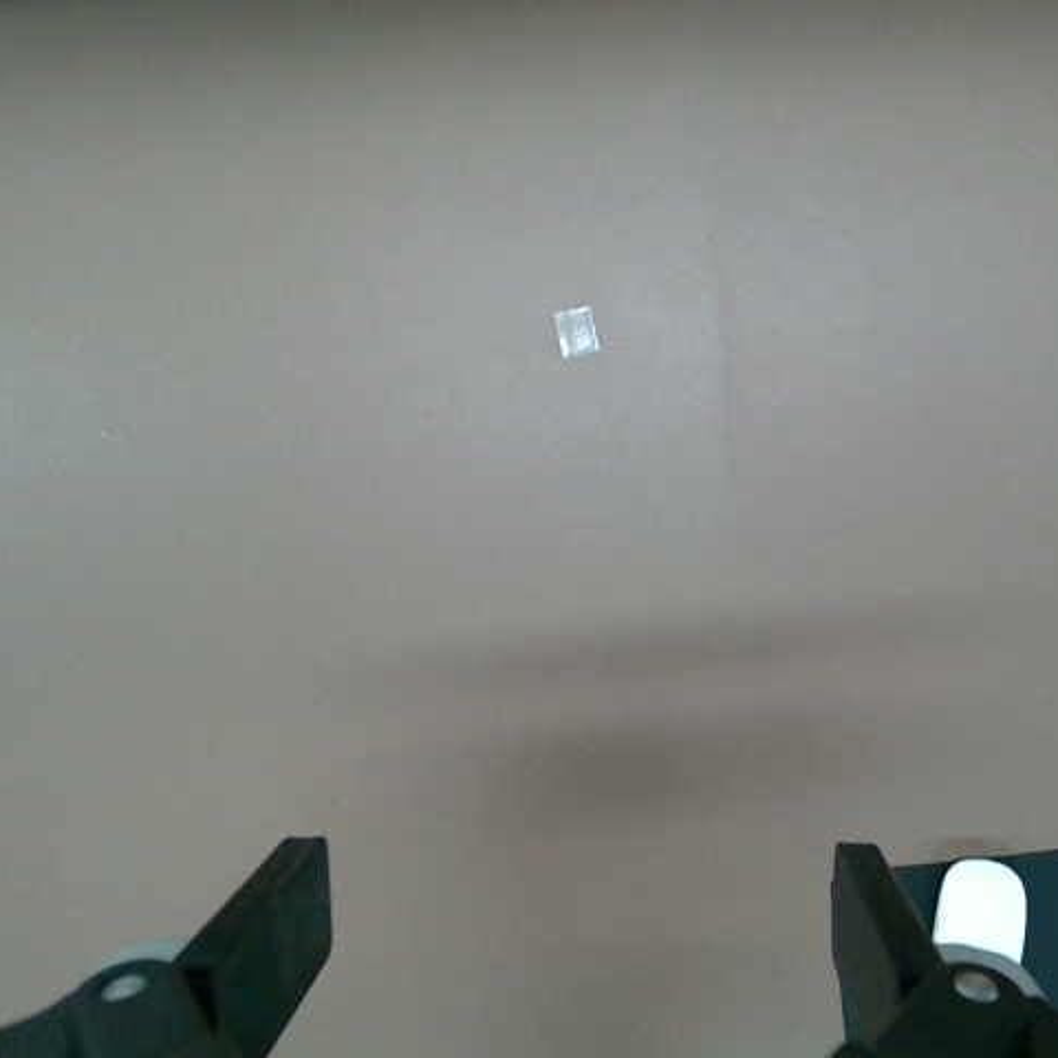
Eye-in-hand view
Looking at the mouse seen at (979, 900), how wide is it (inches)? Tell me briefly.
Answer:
The mouse seen at (979, 900) is approximately 2.2 inches in width.
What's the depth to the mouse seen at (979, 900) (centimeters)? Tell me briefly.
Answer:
The depth of the mouse seen at (979, 900) is 55.8 centimeters.
